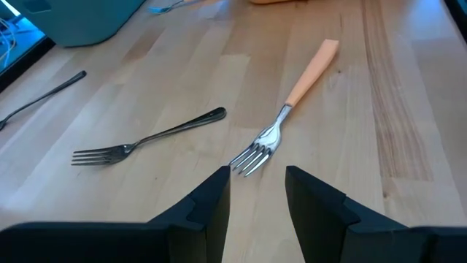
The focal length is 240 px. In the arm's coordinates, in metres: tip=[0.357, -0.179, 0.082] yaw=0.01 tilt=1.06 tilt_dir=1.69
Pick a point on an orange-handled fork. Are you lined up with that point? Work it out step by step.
Orange-handled fork: pixel (309, 76)
Going straight down, the gripper lands at: (272, 235)
Offset right in the picture ≈ 0.058 m
Offset up in the picture ≈ 0.158 m
Picture right, in the arm's axes = (cos(yaw), sin(yaw)) = (cos(0.01), sin(0.01)) = (1.000, 0.010)
Picture up, in the arm's axes = (-sin(yaw), cos(yaw)) = (-0.010, 1.000)
Move = offset right × picture right + offset up × picture up = 0.058 × (1.000, 0.010) + 0.158 × (-0.010, 1.000) = (0.056, 0.159) m
Goal = tip + move = (0.357, -0.179) + (0.056, 0.159) = (0.413, -0.020) m
Distance to move = √(0.056² + 0.159²) = 0.169 m
Lined up (within 0.02 m)? 0.169 ≥ 0.02, so no
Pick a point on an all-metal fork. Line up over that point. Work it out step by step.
All-metal fork: pixel (117, 154)
Going straight down, the gripper lands at: (272, 235)
Offset right in the picture ≈ -0.164 m
Offset up in the picture ≈ 0.097 m
Picture right, in the arm's axes = (cos(yaw), sin(yaw)) = (cos(0.01), sin(0.01)) = (1.000, 0.010)
Picture up, in the arm's axes = (-sin(yaw), cos(yaw)) = (-0.010, 1.000)
Move = offset right × picture right + offset up × picture up = -0.164 × (1.000, 0.010) + 0.097 × (-0.010, 1.000) = (-0.165, 0.095) m
Goal = tip + move = (0.357, -0.179) + (-0.165, 0.095) = (0.192, -0.084) m
Distance to move = √((-0.165)² + 0.095²) = 0.190 m
Lined up to begin with (within 0.02 m)? 0.190 ≥ 0.02, so no
